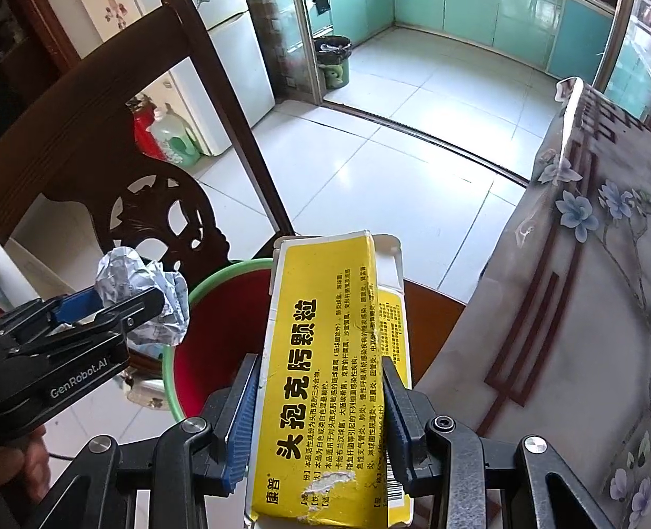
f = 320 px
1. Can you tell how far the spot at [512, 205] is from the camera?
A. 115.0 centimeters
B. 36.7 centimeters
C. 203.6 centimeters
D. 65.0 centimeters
A
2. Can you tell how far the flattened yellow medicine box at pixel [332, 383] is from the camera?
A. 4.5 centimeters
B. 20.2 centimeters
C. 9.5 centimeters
C
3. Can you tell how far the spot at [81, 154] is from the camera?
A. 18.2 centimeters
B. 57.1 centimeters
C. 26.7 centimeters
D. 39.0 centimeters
C
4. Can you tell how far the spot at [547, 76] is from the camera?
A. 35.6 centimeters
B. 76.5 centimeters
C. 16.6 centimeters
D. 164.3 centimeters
D
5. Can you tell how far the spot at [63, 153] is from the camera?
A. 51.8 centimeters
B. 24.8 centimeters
B
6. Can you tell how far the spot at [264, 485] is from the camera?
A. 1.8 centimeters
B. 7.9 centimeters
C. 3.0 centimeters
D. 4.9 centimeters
B
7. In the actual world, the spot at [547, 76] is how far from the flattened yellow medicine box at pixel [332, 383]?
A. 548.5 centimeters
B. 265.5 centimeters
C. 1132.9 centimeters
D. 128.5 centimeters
B
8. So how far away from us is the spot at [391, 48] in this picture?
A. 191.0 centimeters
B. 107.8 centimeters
A
